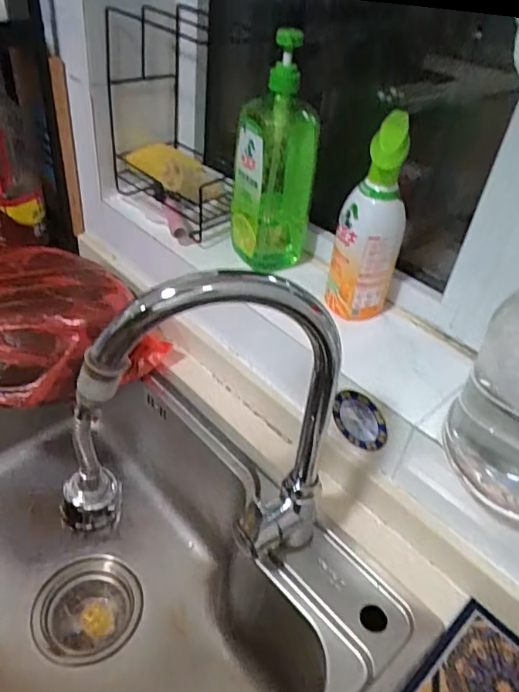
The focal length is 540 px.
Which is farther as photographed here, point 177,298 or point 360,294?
point 360,294

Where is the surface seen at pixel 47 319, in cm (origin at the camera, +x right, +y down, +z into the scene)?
(-25.9, -3.2, 66.7)

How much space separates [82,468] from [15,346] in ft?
0.863

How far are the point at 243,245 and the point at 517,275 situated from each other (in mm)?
354

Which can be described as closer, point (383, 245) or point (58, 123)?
point (383, 245)

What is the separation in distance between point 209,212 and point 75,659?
0.608 meters

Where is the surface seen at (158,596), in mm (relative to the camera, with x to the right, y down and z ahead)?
(-139, 345, 751)

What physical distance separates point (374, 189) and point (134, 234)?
404 millimetres

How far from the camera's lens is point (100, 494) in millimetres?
470

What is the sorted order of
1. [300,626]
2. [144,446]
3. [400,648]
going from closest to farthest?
[400,648], [300,626], [144,446]

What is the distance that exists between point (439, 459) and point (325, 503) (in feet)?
0.490

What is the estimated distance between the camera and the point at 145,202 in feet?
2.747

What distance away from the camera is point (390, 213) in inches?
23.02

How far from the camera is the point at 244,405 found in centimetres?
73.0

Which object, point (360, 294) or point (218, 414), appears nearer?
point (360, 294)

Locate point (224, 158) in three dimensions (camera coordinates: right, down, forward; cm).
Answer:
(-5.7, -30.3, 88.2)

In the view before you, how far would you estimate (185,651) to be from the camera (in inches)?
28.02

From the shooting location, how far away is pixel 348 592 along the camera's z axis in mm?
557

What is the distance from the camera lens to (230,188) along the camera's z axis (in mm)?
753

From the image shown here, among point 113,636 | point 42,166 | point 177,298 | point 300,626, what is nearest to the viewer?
point 177,298

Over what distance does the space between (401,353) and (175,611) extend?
459 mm

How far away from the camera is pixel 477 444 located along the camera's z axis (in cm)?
51.0

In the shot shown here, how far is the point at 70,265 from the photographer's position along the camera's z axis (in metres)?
0.765
